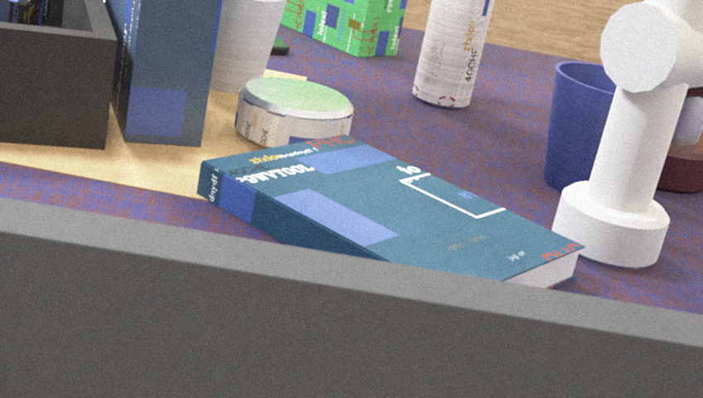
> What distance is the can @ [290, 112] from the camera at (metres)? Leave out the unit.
0.75
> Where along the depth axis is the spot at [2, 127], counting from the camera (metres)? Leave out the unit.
0.68
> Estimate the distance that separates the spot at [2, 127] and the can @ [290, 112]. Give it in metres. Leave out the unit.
0.19
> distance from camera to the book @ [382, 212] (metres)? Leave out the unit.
0.64
